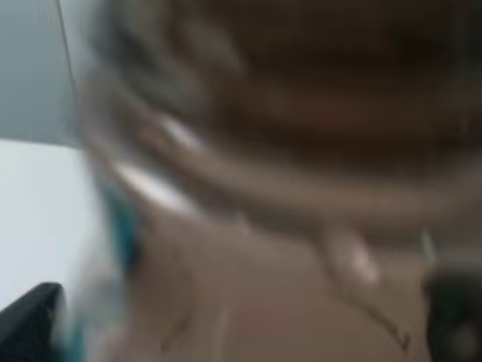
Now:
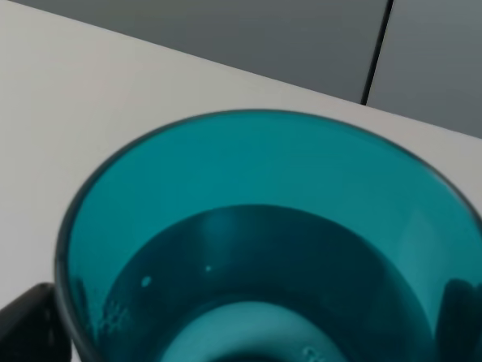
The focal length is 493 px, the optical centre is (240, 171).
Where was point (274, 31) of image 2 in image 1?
out of view
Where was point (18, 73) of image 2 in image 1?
out of view
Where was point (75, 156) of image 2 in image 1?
out of view
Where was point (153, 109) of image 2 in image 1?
out of view
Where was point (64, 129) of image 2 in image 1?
out of view
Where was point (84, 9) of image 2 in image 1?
out of view
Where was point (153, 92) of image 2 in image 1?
out of view
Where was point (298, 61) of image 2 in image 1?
[5, 96]
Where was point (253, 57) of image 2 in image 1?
out of view
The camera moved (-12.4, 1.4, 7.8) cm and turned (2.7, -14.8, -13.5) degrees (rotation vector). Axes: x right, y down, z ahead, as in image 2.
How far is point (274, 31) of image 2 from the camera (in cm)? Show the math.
Match in image 1: out of view, so can't triangulate
Depth by eye: about 41.9 cm
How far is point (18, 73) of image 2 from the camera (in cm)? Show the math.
Match in image 1: out of view, so can't triangulate
Depth by eye: about 26.0 cm
